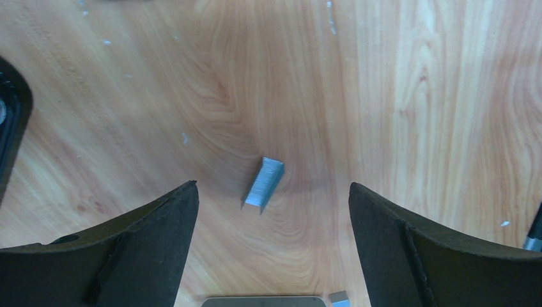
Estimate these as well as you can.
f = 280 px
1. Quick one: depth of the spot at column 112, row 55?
11.5cm
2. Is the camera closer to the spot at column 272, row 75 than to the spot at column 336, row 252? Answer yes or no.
yes
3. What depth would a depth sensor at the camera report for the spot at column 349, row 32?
11.4cm
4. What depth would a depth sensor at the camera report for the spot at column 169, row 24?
10.9cm
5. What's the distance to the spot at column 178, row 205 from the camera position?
11.8cm
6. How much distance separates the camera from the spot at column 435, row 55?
12.1cm
